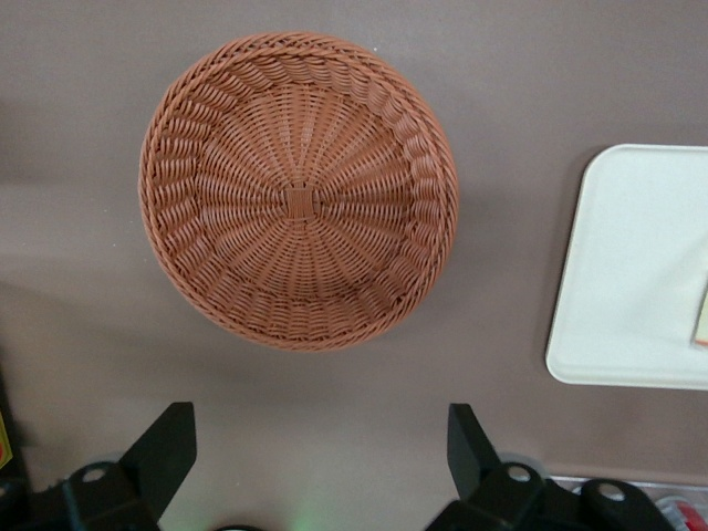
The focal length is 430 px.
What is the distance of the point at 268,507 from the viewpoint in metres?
0.60

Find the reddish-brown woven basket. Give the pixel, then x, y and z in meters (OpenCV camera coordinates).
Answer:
(300, 189), at (-0.056, -0.081, 0.426)

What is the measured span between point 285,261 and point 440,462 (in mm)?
335

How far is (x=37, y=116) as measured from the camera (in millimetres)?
428

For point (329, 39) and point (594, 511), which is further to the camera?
point (329, 39)

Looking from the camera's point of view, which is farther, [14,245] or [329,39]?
[14,245]

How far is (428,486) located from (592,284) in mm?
335

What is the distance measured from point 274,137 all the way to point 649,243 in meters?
0.40

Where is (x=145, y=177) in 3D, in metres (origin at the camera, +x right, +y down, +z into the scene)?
(-0.192, -0.085, 0.388)

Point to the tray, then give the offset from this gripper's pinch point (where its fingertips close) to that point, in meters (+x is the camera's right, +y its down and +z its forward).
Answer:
[631,266], offset (0.302, -0.058, 0.287)

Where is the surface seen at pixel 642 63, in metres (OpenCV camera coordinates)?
(0.258, -0.188, 0.386)

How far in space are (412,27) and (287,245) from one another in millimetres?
237

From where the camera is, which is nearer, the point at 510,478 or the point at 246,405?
the point at 510,478

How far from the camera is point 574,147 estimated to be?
413 mm

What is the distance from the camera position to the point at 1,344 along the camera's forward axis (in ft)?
1.72

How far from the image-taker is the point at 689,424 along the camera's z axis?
518 mm

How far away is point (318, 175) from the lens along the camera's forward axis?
1.380 feet

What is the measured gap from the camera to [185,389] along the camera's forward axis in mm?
537

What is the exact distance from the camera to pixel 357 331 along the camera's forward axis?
435 mm
